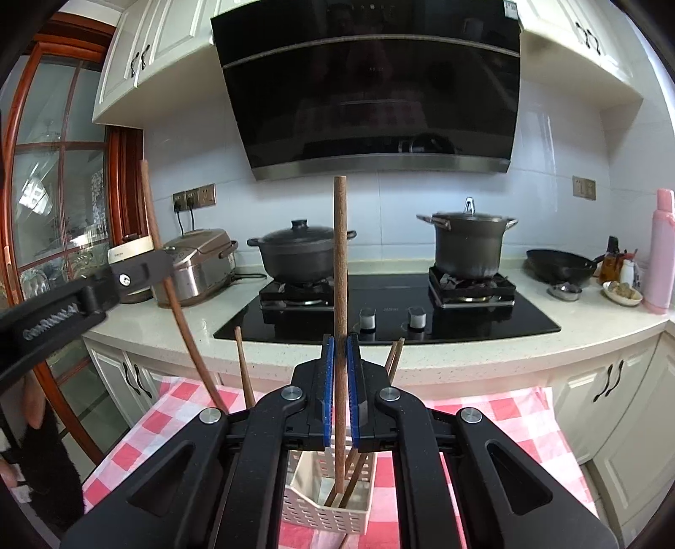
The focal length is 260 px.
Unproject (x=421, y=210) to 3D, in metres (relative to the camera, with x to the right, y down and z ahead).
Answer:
(0.296, -0.249, 0.887)

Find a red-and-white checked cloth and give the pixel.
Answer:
[506,422]

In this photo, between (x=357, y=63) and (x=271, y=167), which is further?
(x=271, y=167)

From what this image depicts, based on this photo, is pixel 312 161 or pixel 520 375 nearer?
pixel 520 375

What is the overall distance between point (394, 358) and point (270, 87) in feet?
2.54

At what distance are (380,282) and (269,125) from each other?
611 mm

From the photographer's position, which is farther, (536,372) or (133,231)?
(133,231)

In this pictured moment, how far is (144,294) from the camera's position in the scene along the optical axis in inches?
31.24

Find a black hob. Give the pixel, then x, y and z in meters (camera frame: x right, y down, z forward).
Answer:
[464,321], at (0.277, 0.093, 0.523)

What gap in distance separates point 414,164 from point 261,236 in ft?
2.09

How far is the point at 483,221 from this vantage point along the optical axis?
1.719ft

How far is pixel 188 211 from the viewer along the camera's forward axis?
101.1 centimetres

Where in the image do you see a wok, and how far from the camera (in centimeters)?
[561, 264], 63.9 centimeters

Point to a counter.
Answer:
(591, 334)

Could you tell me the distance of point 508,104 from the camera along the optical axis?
1.749 feet

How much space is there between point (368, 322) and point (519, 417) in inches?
14.15

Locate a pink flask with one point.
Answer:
(662,254)

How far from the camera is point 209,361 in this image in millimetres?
466

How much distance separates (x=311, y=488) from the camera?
22.3 cm

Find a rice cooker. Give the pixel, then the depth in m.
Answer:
(198, 266), 0.723 m

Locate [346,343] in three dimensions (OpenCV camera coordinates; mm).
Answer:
(3, 30, 119)

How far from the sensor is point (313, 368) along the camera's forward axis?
0.318 feet

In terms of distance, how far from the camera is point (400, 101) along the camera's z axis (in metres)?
0.61
